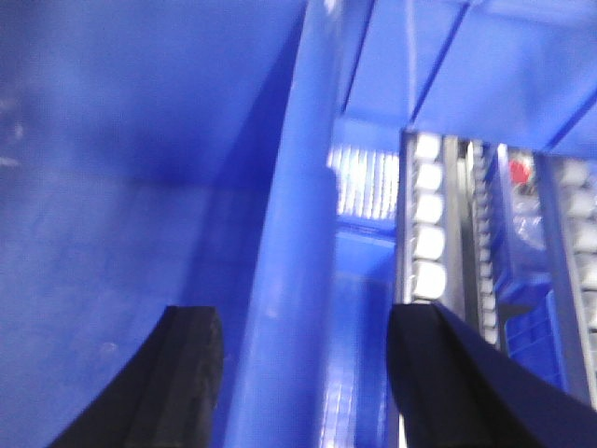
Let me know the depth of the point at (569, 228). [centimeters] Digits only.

44

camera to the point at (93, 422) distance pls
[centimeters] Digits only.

8

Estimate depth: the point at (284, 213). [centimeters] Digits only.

15

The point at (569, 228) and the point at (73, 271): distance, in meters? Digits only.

0.42

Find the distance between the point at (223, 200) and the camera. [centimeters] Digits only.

34

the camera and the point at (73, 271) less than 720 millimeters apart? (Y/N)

Y

